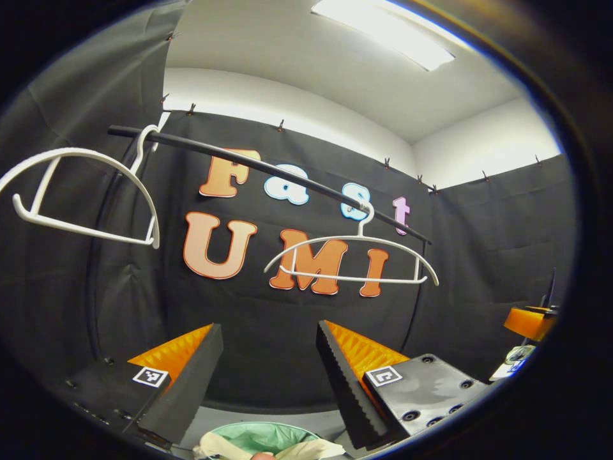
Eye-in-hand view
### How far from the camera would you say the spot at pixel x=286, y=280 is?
89.2cm or so.

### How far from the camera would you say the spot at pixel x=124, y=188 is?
63.7cm or so.

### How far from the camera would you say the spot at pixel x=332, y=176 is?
112.9cm or so.

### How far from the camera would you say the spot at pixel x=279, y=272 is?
89.2cm or so.

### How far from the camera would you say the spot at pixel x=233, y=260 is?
84.6cm or so.

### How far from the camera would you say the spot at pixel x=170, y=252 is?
78.0cm or so.

